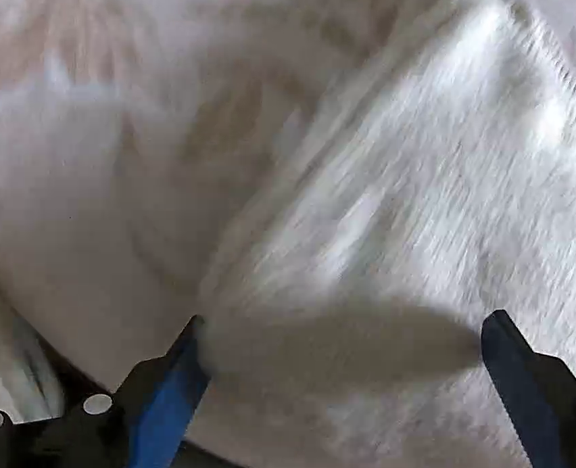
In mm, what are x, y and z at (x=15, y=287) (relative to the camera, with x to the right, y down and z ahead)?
(-80, 17, 102)

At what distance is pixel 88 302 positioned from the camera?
0.110m

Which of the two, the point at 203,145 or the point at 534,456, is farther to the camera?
the point at 203,145

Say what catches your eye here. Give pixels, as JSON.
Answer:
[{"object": "cream knitted garment", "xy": [456, 226]}]

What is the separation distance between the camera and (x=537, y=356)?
0.274ft

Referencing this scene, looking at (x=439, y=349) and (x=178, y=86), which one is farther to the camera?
(x=178, y=86)

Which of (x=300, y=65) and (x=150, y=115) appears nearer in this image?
(x=150, y=115)

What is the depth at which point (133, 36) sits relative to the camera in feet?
0.421

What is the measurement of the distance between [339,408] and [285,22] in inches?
5.57

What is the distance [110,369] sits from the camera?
10.9 centimetres

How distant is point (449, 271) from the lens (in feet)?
0.390

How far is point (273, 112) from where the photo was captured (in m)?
0.143

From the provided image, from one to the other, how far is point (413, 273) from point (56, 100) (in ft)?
0.405

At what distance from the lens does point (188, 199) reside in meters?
0.126

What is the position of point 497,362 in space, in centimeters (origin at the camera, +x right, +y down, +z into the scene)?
(5.6, 3.6, 9.9)

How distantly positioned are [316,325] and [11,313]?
0.295 feet

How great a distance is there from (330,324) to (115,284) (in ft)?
0.203

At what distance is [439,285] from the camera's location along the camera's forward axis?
0.383 feet
